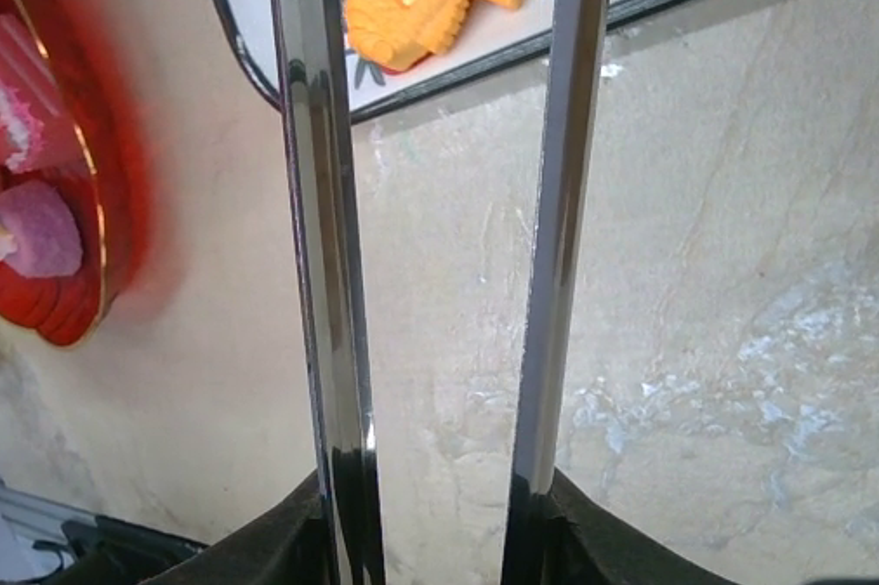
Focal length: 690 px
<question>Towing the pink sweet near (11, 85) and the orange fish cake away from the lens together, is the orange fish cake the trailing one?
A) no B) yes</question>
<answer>B</answer>
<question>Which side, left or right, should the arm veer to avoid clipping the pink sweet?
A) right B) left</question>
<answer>A</answer>
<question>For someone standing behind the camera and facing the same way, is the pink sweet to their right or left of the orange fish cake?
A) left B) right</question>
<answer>A</answer>
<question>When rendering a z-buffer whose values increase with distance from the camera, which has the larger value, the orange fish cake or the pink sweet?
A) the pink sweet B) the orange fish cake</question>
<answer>A</answer>
